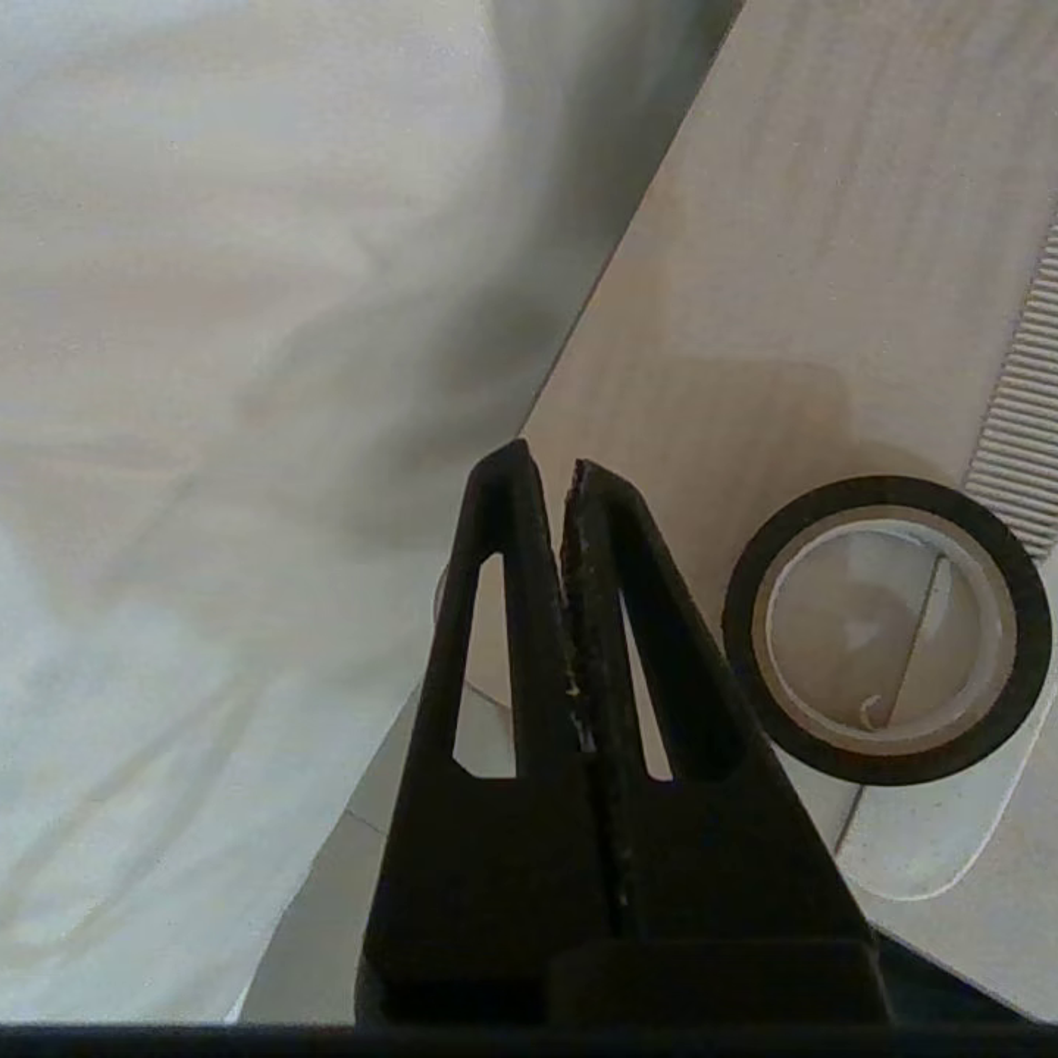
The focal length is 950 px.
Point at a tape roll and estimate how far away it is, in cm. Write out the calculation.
Position in the image: (904, 754)
Edges: (816, 490), (964, 768)
Span in pixels = sqrt((964 - 816)^2 + (768 - 490)^2) = 315 px
Actual span: about 5.7 cm
Distance = focal length * actual span / span in pixels = 950 * 5.7 / 315 = 17.2 cm
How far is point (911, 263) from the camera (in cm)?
18.7
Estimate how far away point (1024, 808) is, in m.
0.176
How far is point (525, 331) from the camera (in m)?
0.251
